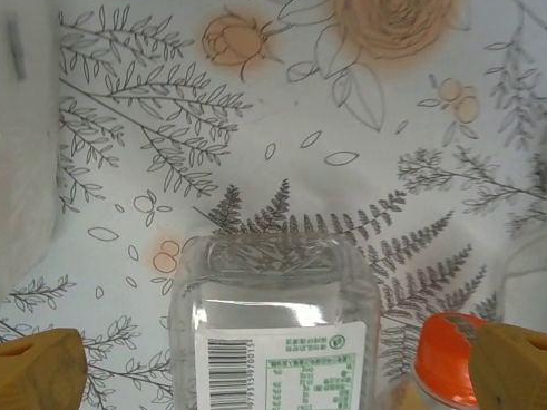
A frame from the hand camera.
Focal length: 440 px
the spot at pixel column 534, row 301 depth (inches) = 7
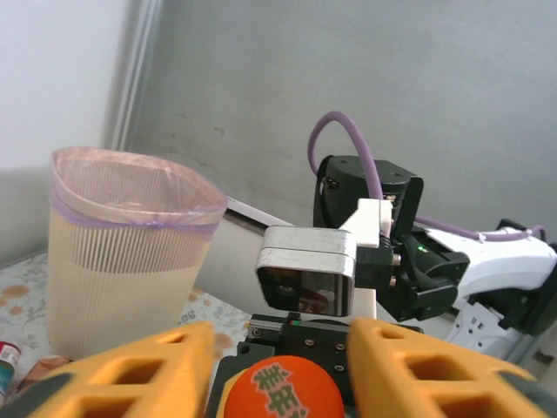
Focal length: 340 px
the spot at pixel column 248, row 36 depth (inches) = 31
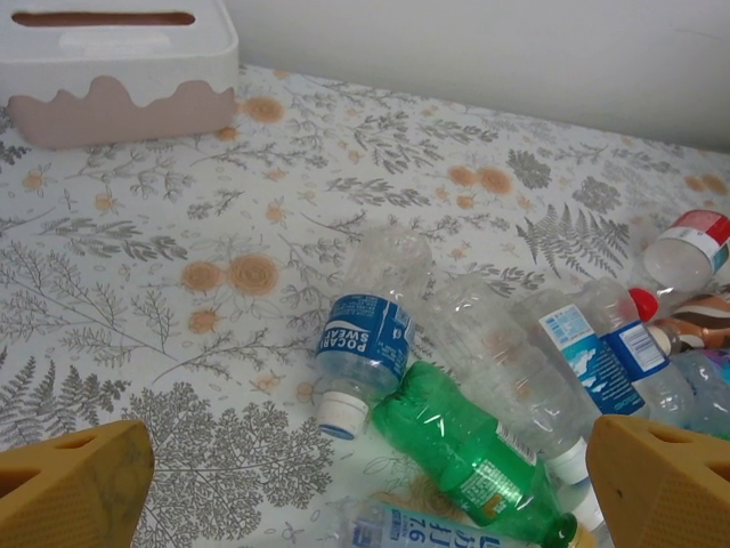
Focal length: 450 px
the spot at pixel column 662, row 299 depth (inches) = 17
